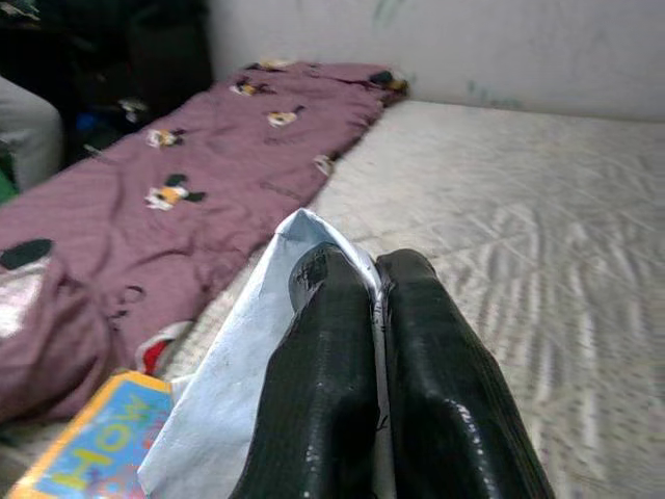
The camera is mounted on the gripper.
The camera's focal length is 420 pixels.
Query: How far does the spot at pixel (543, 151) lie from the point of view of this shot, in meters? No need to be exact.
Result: 1.03 m
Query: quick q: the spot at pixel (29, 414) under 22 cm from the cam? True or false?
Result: False
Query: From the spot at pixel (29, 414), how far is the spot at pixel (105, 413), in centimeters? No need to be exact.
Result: 9 cm
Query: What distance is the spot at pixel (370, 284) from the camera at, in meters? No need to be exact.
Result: 0.09 m
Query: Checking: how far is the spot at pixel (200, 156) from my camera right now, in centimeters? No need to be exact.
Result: 103 cm
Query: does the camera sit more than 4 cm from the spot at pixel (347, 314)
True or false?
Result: True
